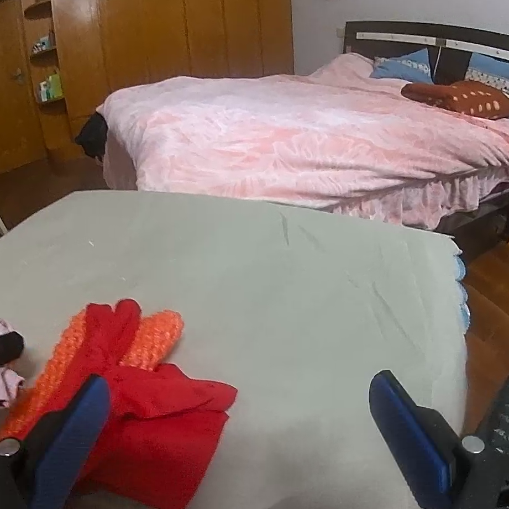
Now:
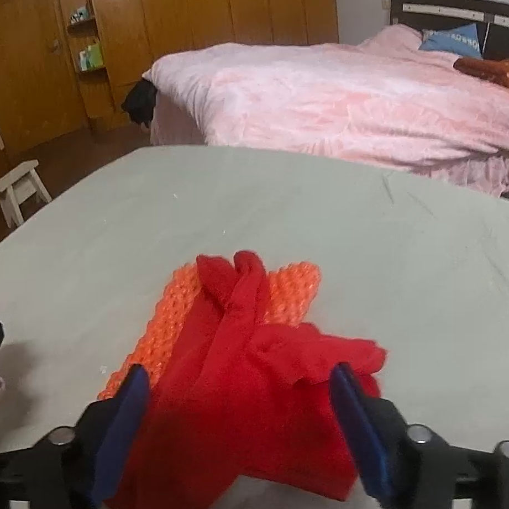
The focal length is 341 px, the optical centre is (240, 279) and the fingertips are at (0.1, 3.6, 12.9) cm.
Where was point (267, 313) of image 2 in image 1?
[125, 356]
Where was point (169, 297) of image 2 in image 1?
[65, 340]
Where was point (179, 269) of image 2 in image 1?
[76, 316]
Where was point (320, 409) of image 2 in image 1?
[151, 438]
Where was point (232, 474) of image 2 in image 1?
[91, 489]
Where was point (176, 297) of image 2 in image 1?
[70, 340]
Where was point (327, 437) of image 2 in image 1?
[161, 464]
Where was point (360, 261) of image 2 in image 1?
[236, 303]
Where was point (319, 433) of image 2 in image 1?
[154, 460]
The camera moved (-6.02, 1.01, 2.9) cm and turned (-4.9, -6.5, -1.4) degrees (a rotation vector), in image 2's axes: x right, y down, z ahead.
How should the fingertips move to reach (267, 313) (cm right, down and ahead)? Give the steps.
In image 1: (125, 356)
Lens distortion: too large to triangulate
Depth by eye ≈ 16.3 cm
Right of the camera = (x - centre x) · depth / focal length = (267 - 240) · 16.3 / 341 = 1.3 cm
Down from the camera = (y - centre y) · depth / focal length = (313 - 279) · 16.3 / 341 = 1.6 cm
Offset = (right, down, depth) - fingertips = (1.3, 1.6, 16.3) - (0.1, 3.6, 12.9) = (1.2, -2.0, 3.4) cm
Would the fingertips close on that exact spot? no
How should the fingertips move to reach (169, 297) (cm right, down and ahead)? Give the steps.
In image 1: (65, 340)
Lens distortion: too large to triangulate
Depth by eye ≈ 21.7 cm
Right of the camera = (x - centre x) · depth / focal length = (169 - 240) · 21.7 / 341 = -4.5 cm
Down from the camera = (y - centre y) · depth / focal length = (297 - 279) · 21.7 / 341 = 1.1 cm
Offset = (right, down, depth) - fingertips = (-4.5, 1.1, 21.7) - (0.1, 3.6, 12.9) = (-4.6, -2.5, 8.8) cm
Would the fingertips close on that exact spot? no
